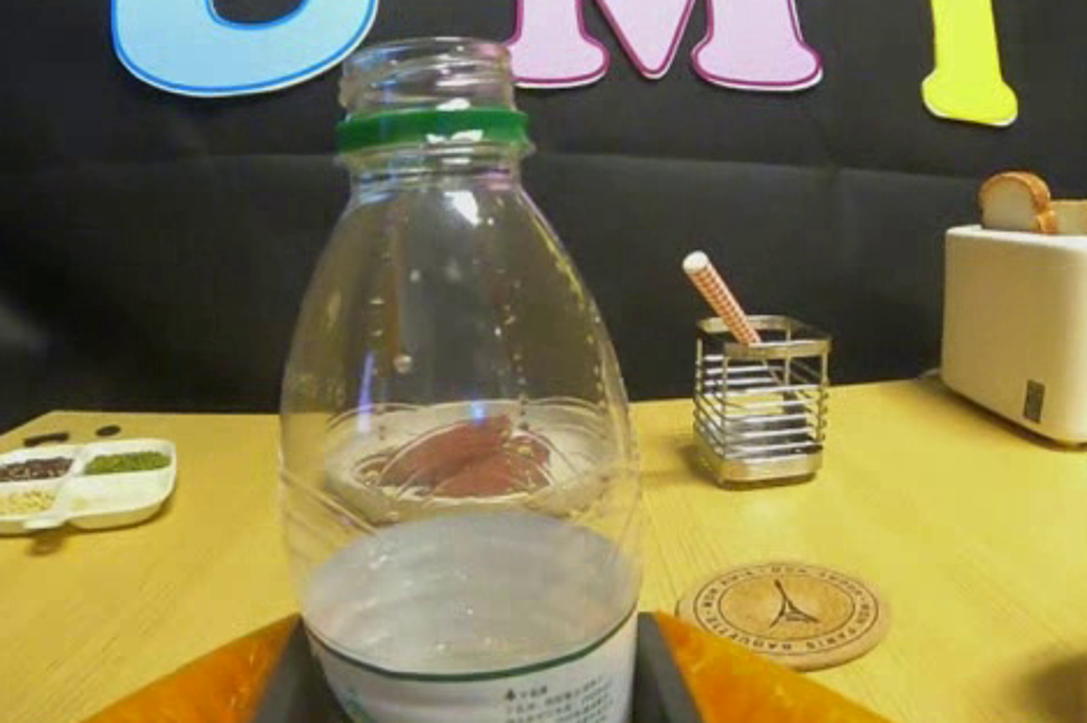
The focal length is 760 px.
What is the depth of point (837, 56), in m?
0.68
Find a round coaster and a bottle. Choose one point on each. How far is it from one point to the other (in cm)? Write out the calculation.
Round coaster: at (798, 612), depth: about 25.5 cm
Bottle: at (457, 443), depth: about 10.3 cm
Gap across the image: about 16.4 cm
Depth gap = 25.5 - 10.3 = 15.2 cm
Distance = sqrt(gap across the image^2 + depth gap^2) = sqrt(16.4^2 + 15.2^2) = 22.4 cm
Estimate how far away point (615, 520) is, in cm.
11.1
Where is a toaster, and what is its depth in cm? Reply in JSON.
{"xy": [1055, 351], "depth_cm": 41.2}
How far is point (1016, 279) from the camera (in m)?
0.46
